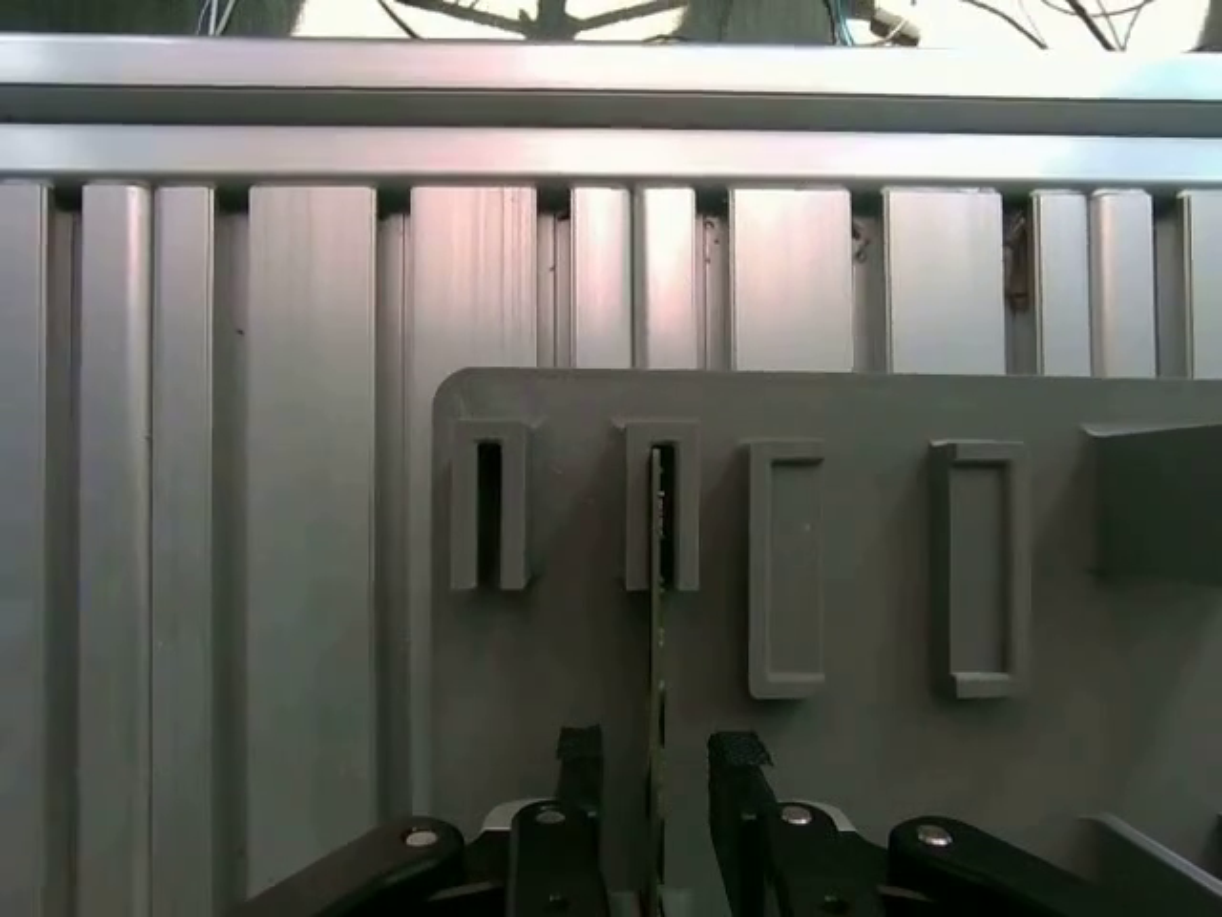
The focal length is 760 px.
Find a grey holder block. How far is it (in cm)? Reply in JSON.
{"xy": [978, 476], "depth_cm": 17.4}
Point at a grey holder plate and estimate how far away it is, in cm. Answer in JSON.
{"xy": [902, 602], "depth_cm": 18.1}
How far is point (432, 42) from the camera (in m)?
0.188
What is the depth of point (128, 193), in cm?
18.3
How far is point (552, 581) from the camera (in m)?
0.179
